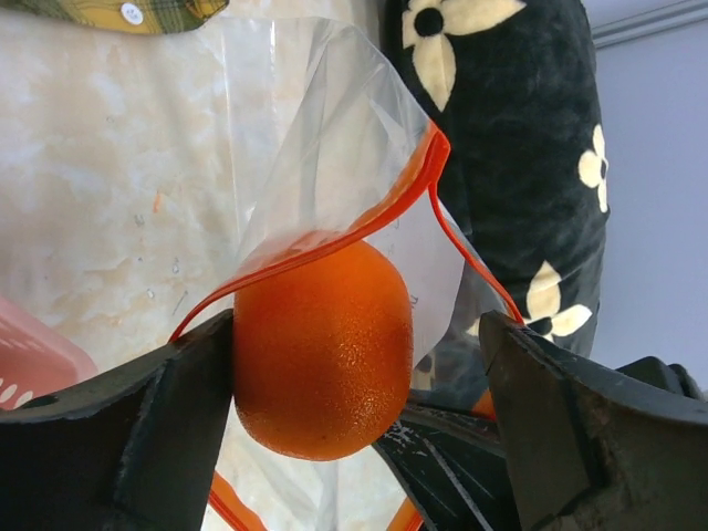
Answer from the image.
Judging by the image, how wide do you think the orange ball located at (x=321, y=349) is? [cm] Roughly 5.6cm
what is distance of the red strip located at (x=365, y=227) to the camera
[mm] Roughly 128mm
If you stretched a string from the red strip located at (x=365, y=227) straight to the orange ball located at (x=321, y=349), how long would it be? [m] Roughly 0.038m
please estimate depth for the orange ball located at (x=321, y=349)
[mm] Roughly 121mm
